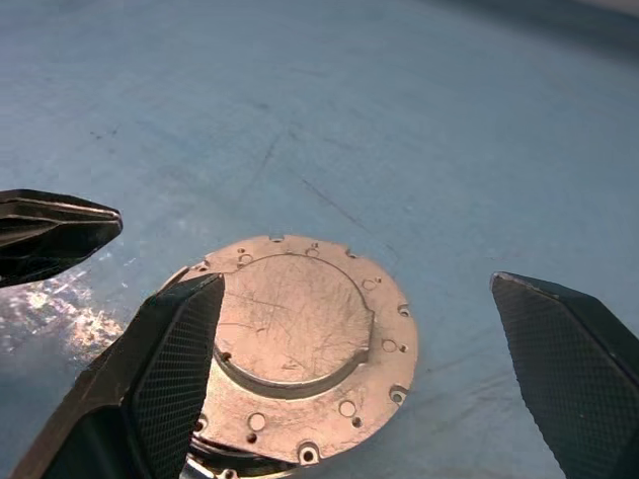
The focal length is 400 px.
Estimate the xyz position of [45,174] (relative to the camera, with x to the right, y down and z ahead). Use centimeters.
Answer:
(-17.7, -4.2, 25.1)

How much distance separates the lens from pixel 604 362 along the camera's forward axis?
0.213 ft

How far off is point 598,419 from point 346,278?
0.341 feet

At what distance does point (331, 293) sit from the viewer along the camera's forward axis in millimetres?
156

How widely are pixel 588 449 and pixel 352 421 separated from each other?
7.8 centimetres

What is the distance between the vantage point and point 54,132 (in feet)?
0.912

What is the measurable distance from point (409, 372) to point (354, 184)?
6.05 inches

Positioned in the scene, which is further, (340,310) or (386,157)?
(386,157)

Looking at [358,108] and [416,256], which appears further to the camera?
[358,108]

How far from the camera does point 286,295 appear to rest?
0.507ft

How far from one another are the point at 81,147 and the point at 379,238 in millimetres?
211

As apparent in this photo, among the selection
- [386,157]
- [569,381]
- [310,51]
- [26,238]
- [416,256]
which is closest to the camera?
[569,381]

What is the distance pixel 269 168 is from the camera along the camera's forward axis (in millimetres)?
275

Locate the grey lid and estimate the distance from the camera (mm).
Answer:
(298, 341), 143 mm

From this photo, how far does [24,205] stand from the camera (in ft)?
0.413

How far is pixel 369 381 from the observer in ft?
0.460

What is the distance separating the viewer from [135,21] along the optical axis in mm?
393

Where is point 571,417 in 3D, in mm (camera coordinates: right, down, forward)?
(44, 31, 70)
